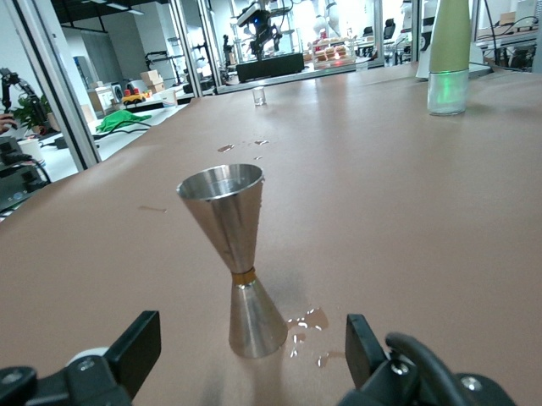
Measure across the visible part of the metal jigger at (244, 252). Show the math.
Actual span: about 12.6 cm
Edges: (215, 167), (277, 348)
Span in the image = sqrt((277 - 215)^2 + (348 - 167)^2) = 191 px
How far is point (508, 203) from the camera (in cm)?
33.2
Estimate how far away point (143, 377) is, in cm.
13.4
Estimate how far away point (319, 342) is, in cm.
21.7
